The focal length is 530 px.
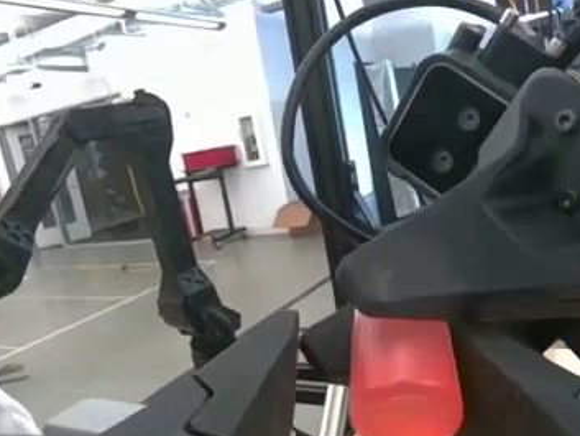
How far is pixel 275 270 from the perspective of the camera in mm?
4456

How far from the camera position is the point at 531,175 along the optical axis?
0.12 meters

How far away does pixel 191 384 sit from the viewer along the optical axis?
2.85 inches

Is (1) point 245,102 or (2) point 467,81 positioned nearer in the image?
(2) point 467,81

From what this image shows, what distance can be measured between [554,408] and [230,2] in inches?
222.50

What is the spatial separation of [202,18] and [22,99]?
1.80 m

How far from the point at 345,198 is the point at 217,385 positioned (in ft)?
1.70

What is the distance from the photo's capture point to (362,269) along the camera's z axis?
10.0 centimetres

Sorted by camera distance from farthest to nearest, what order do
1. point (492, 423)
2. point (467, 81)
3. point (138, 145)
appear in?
point (138, 145) → point (467, 81) → point (492, 423)

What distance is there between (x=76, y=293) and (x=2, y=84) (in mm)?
1986

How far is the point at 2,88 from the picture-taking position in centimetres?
494.6

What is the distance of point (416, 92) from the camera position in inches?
7.57

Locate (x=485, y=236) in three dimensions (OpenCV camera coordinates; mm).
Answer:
(40, 4, 107)

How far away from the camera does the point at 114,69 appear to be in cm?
527.9

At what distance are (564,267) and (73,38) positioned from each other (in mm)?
5612

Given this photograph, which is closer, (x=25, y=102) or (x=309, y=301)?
(x=309, y=301)

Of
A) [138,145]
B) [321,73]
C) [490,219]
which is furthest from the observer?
[138,145]

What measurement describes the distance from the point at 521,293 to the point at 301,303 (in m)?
3.69

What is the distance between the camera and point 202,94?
5.36 meters

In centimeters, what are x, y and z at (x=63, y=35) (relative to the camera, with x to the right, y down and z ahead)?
(-204.4, -165.2, 506.6)

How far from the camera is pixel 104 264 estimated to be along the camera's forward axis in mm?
5254

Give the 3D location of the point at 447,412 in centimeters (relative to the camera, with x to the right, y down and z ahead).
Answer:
(2.6, 3.2, 8.5)
